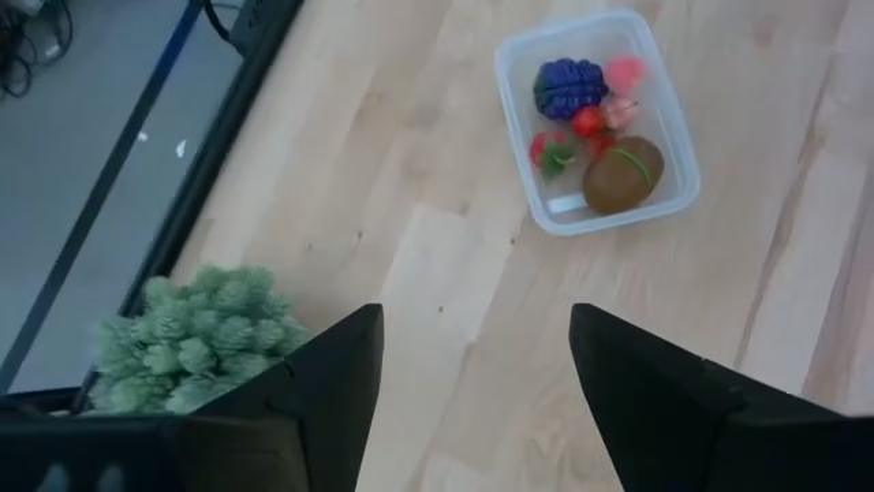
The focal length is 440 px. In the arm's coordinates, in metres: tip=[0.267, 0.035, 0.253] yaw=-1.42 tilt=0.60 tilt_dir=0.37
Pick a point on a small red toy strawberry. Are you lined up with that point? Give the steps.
Small red toy strawberry: pixel (551, 152)
Where the gripper would land if lowered straight down: (502, 347)
Error right in the image ~ 0.045 m
Error up in the image ~ 0.153 m
Image right, in the arm's axes = (cos(yaw), sin(yaw)) = (cos(-1.42), sin(-1.42)) = (0.150, -0.989)
Image up, in the arm's axes = (-sin(yaw), cos(yaw)) = (0.989, 0.150)
Move = error right * image right + error up * image up = 0.045 * (0.150, -0.989) + 0.153 * (0.989, 0.150) = (0.158, -0.022) m
New position = tip + move = (0.267, 0.035) + (0.158, -0.022) = (0.425, 0.013) m
Distance to move = sqrt(0.158**2 + (-0.022)**2) = 0.160 m
Lined up (within 0.02 m)? 0.160 >= 0.02, so no
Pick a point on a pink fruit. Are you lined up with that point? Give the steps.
Pink fruit: pixel (626, 67)
Where the gripper would land if lowered straight down: (502, 347)
Error right in the image ~ 0.105 m
Error up in the image ~ 0.209 m
Image right, in the arm's axes = (cos(yaw), sin(yaw)) = (cos(-1.42), sin(-1.42)) = (0.150, -0.989)
Image up, in the arm's axes = (-sin(yaw), cos(yaw)) = (0.989, 0.150)
Move = error right * image right + error up * image up = 0.105 * (0.150, -0.989) + 0.209 * (0.989, 0.150) = (0.222, -0.072) m
New position = tip + move = (0.267, 0.035) + (0.222, -0.072) = (0.489, -0.037) m
Distance to move = sqrt(0.222**2 + (-0.072)**2) = 0.233 m
Lined up (within 0.02 m)? 0.233 >= 0.02, so no
